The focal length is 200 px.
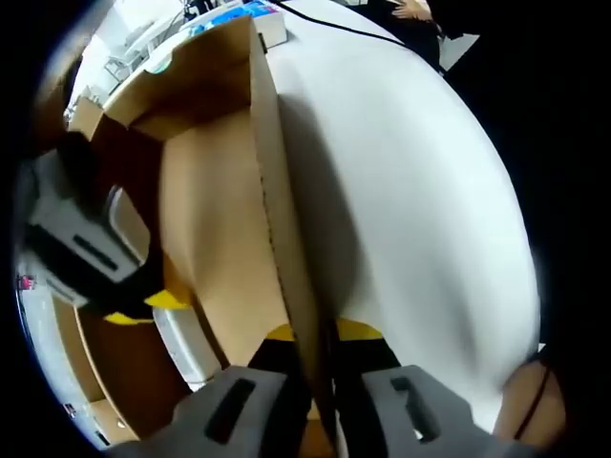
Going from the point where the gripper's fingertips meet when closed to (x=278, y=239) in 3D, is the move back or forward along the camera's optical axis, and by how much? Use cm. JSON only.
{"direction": "back", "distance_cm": 5.1}

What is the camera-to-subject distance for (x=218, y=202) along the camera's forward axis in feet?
0.465

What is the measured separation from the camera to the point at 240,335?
12.6 cm

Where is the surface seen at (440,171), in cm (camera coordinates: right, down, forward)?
(9.8, -4.8, 13.4)

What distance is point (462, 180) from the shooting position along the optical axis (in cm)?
13.2

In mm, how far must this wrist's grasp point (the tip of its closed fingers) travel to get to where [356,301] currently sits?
28

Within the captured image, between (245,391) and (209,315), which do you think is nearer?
(245,391)

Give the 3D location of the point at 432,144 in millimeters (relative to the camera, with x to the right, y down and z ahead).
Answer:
(96, -73, 138)

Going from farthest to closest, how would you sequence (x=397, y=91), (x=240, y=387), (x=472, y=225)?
(x=397, y=91)
(x=472, y=225)
(x=240, y=387)

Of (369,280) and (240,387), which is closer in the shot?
(240,387)

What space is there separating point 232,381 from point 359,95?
210 millimetres

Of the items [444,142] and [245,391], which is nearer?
[245,391]

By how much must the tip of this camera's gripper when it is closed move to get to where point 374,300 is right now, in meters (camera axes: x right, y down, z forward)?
(0.040, -0.004, 0.001)

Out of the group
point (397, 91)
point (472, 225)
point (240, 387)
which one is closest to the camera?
point (240, 387)

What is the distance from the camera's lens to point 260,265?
13.3 cm

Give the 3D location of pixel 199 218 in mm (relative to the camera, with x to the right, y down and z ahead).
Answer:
(-96, -10, 141)

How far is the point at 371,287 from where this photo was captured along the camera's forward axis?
12.6 cm

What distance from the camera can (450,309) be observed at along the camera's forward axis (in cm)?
11.9

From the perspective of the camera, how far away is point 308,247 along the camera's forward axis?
0.133 metres

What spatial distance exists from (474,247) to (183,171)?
257 millimetres

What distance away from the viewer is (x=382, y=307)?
124mm

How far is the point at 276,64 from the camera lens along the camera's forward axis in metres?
0.165

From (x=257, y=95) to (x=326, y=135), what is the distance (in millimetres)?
78

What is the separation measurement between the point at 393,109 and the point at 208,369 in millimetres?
261

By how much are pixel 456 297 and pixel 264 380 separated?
139 millimetres

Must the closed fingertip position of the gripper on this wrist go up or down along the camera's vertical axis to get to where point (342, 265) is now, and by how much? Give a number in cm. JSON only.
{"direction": "up", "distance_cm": 2.8}

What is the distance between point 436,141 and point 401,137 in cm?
3.4
